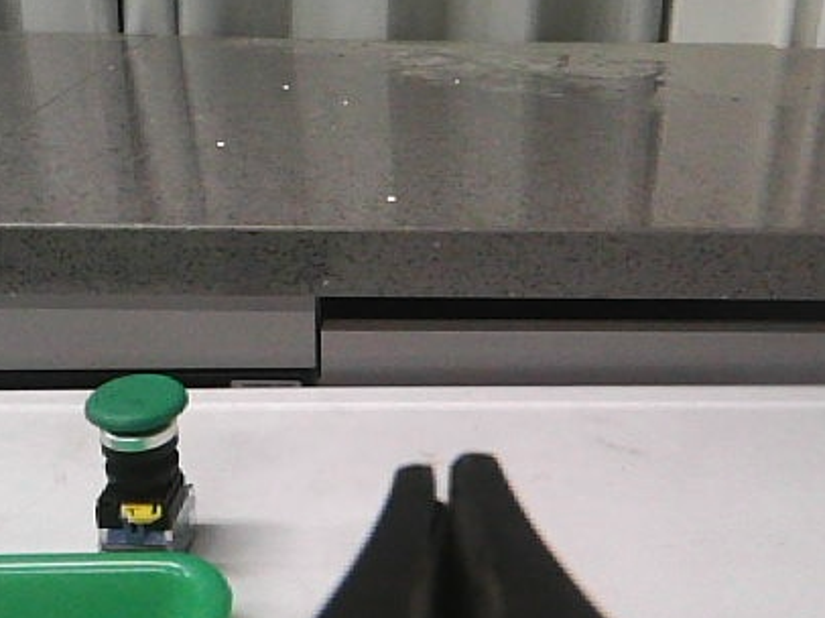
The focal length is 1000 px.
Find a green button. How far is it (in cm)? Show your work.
Pixel: (143, 401)
Edges: (86, 404), (185, 404)
Apparent size = 185 − 86 = 99 px
Real size ≈ 3.7 cm
Depth = focal length × real size ÷ apparent size = 1000 × 3.7 ÷ 99 = 37.4 cm
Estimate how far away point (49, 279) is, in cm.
52.3
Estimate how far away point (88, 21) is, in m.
1.114
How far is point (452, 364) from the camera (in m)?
0.571
